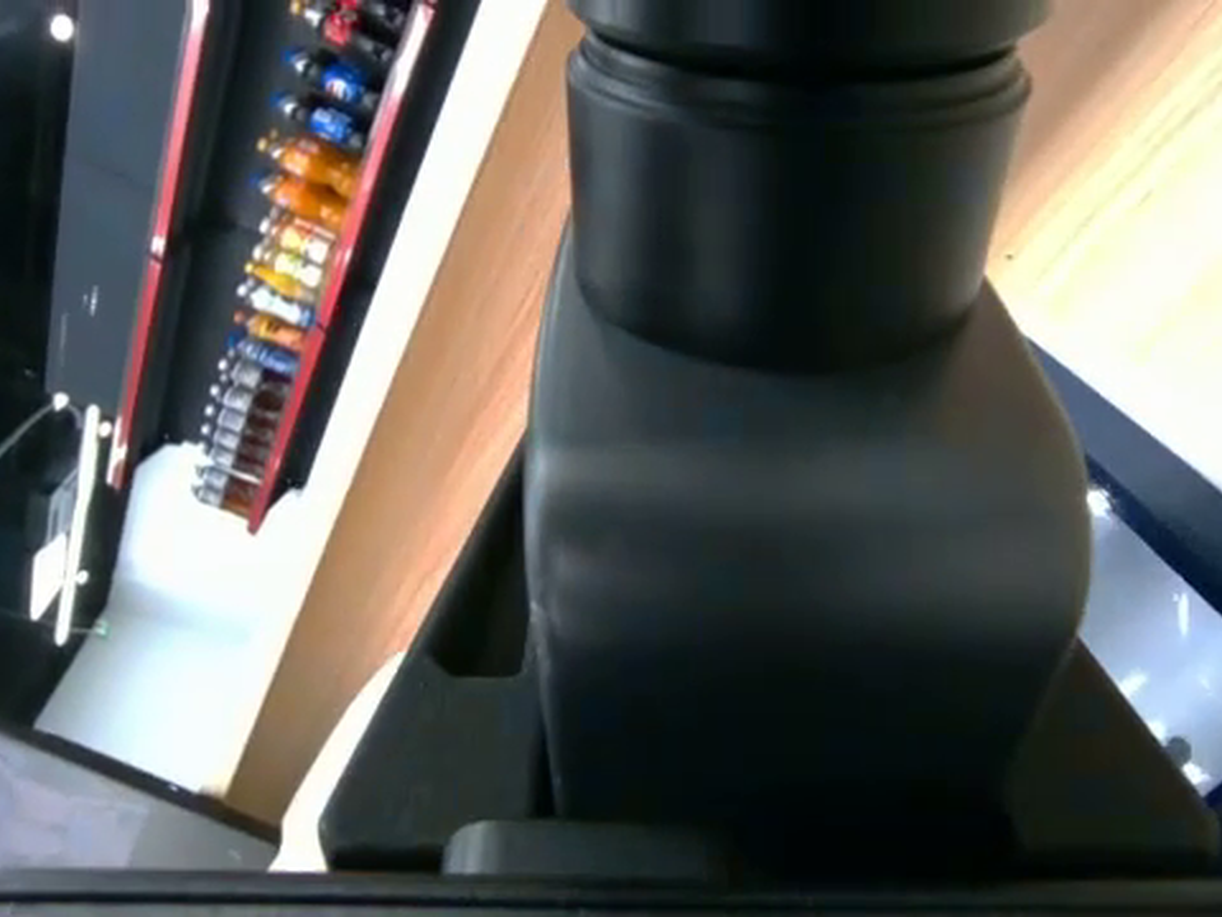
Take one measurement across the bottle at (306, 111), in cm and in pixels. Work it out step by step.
Physical size ≈ 21.8 cm
Edges: (274, 95), (366, 141)
Apparent size = √((366 − 274)² + (141 − 95)²) = 103 px
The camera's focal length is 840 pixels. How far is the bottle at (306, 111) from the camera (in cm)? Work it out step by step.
Depth = focal length × physical size / apparent size = 840 × 21.8 / 103 = 177.8 cm
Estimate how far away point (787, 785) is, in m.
0.07
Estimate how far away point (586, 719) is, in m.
0.06
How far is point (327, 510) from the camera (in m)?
0.41
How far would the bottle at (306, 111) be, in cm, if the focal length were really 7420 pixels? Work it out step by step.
Depth = focal length × physical size / apparent size = 7420 × 21.8 / 103 = 1570.4 cm
